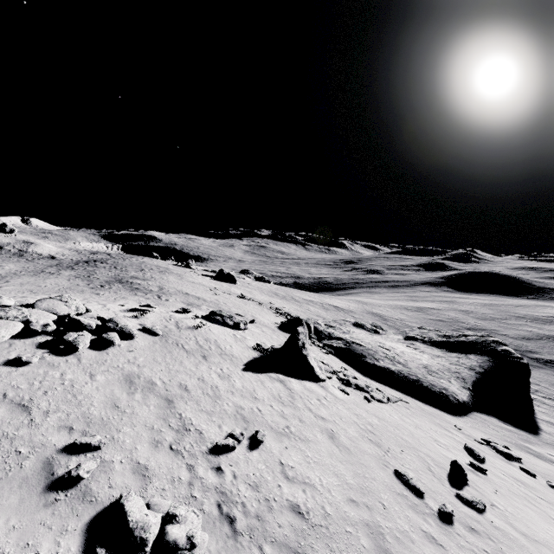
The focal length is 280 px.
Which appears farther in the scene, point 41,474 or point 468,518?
point 468,518

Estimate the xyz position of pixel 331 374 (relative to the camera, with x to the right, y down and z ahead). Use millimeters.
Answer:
(4037, 7152, 20344)

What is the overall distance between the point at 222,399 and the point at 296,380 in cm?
561

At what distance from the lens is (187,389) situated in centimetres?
1123

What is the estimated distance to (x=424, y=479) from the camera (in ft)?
35.5

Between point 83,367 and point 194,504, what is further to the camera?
point 83,367

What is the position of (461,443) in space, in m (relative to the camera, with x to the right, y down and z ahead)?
(10.68, 9.62, 16.00)

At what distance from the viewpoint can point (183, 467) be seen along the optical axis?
7.71m

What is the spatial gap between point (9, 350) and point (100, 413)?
4266mm

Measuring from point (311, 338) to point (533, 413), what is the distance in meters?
22.5

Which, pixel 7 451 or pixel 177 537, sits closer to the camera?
pixel 177 537

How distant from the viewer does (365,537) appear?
7.46 m

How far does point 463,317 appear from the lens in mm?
68625

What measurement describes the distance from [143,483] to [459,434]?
18.7m

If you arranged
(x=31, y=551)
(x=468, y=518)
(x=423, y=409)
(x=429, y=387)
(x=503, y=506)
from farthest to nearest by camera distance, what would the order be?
(x=429, y=387) > (x=423, y=409) > (x=503, y=506) > (x=468, y=518) > (x=31, y=551)

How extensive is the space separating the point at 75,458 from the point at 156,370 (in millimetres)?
4737

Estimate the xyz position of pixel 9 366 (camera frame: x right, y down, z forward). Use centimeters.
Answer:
(-848, 284, 877)

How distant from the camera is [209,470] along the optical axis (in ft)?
26.1

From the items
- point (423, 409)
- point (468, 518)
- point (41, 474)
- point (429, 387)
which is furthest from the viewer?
point (429, 387)

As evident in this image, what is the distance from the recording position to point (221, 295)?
41031 mm

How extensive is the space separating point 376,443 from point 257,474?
653cm

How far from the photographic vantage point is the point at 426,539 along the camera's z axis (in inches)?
316

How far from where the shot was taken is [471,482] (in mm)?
11875
